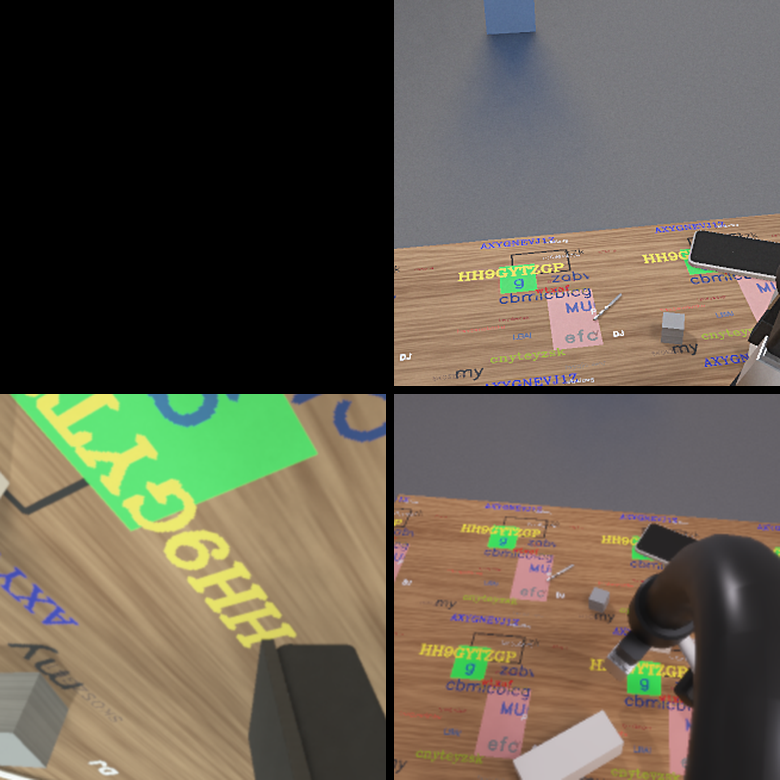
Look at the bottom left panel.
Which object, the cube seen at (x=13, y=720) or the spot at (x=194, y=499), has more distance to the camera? The cube seen at (x=13, y=720)
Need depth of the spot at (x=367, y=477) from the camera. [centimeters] 11.2 centimeters
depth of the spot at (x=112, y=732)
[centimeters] 21.6 centimeters
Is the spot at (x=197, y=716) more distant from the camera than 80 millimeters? Yes
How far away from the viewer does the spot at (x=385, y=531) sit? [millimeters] 121 millimeters
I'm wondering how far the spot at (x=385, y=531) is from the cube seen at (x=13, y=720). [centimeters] 12.8 centimeters
